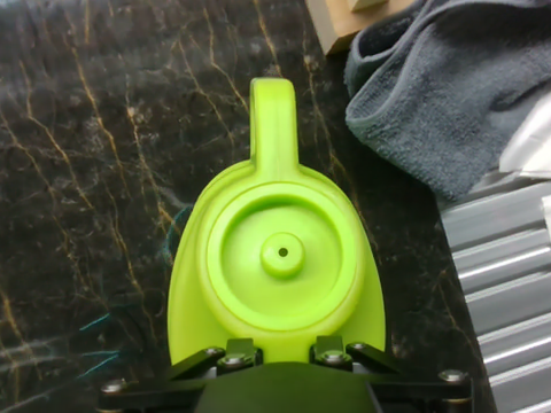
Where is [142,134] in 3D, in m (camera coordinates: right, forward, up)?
(-0.105, 0.417, 0.057)

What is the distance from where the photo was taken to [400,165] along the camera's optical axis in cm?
38.8

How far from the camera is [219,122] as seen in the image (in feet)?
1.377

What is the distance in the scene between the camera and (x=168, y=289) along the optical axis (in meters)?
0.429

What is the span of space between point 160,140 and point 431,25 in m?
0.221

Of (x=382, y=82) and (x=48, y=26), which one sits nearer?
(x=382, y=82)

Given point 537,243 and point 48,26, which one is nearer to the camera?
point 48,26

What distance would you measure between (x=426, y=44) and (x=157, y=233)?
25.0cm

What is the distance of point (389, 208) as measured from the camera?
43.5 centimetres

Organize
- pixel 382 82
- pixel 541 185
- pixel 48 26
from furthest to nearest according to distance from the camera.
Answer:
pixel 541 185
pixel 48 26
pixel 382 82

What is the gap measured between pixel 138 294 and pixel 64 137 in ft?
0.451

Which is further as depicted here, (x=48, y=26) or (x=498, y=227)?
(x=498, y=227)

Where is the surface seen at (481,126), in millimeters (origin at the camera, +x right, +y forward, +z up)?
(162, 403, 63)

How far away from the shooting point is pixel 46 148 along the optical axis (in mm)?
414

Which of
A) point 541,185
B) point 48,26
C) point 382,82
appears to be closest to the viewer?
point 382,82

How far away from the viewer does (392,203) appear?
17.13 inches

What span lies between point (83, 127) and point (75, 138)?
0.034ft

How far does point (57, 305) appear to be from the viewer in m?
0.425

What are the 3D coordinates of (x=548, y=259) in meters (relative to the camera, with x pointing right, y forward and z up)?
(0.239, 0.449, -0.047)

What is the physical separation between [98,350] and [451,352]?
298mm

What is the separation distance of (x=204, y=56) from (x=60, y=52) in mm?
110

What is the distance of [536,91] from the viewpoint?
1.360 ft

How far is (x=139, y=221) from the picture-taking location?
1.387ft
